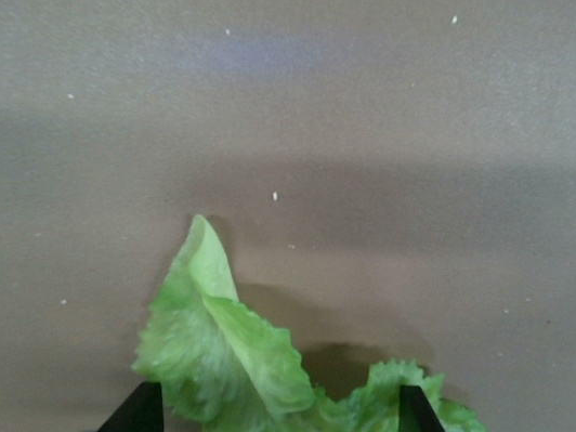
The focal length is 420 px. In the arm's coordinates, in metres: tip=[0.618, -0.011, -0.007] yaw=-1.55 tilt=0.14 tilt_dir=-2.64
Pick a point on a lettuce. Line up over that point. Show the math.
Lettuce: pixel (254, 404)
Where the gripper would land: (284, 395)
Offset right in the image ~ -0.011 m
Offset up in the image ~ 0.005 m, ignoring height (the point only appears below the landing spot because of the viewpoint)
Image right, in the arm's axes = (cos(yaw), sin(yaw)) = (cos(-1.55), sin(-1.55)) = (0.021, -1.000)
Image up, in the arm's axes = (-sin(yaw), cos(yaw)) = (1.000, 0.021)
Move = offset right * image right + offset up * image up = -0.011 * (0.021, -1.000) + 0.005 * (1.000, 0.021) = (0.005, 0.011) m
Target = tip + move = (0.618, -0.011) + (0.005, 0.011) = (0.623, 0.000) m
Distance to move = sqrt(0.005**2 + 0.011**2) = 0.012 m
Lined up to begin with (within 0.02 m)? 0.012 < 0.02, so yes
